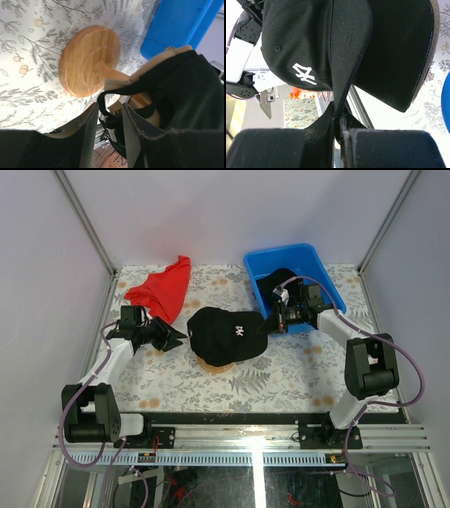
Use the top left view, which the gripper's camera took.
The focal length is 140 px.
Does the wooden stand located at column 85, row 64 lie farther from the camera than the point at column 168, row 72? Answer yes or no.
yes
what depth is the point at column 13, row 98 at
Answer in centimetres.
It's 19.9 cm away.
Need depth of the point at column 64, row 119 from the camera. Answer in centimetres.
Somewhere near 32.5 cm.
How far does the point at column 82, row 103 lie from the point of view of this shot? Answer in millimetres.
351 mm from the camera.
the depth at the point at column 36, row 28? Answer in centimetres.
Maybe 17.5 cm.
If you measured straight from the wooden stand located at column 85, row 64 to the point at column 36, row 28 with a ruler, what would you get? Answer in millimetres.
It comes to 93 mm.
